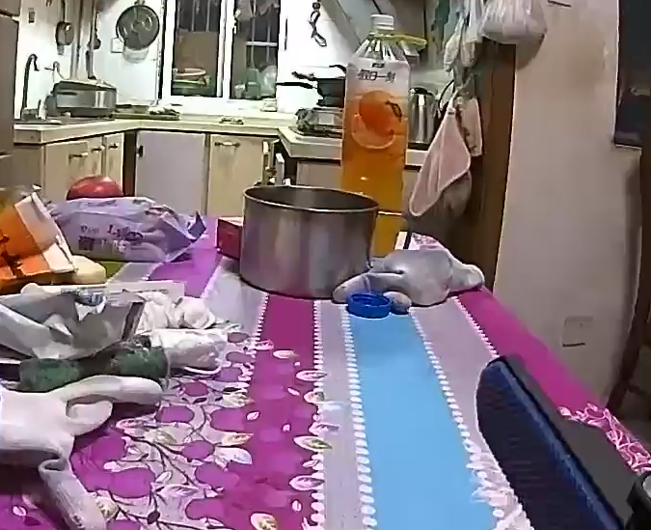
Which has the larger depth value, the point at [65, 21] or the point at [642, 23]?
The point at [65, 21].

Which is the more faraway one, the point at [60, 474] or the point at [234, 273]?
The point at [234, 273].

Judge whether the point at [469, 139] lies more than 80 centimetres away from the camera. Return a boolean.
True

